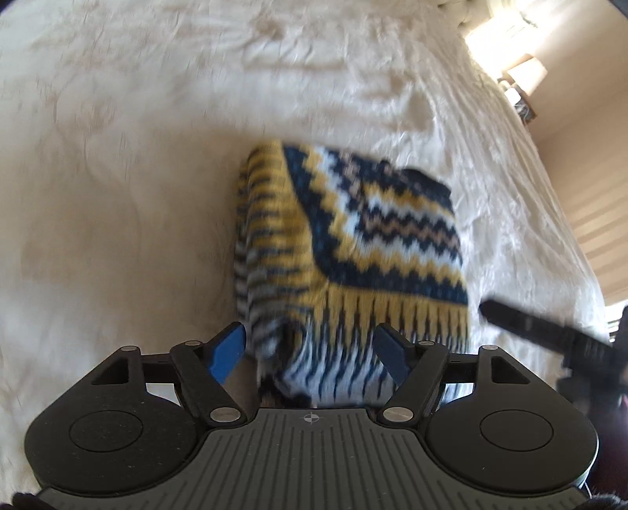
the point at (70, 214) camera distance	0.139 m
excess range of the point at (176, 79) relative to the point at (156, 274)	0.044 m
the point at (288, 131) vs the point at (177, 261) nearer	the point at (177, 261)
the point at (81, 185) distance from lens	0.146 m
the point at (103, 379) camera depth	0.069 m
range the point at (81, 185) to the point at (177, 261)	0.090 m
real distance the point at (70, 214) to the point at (176, 79)	0.155 m
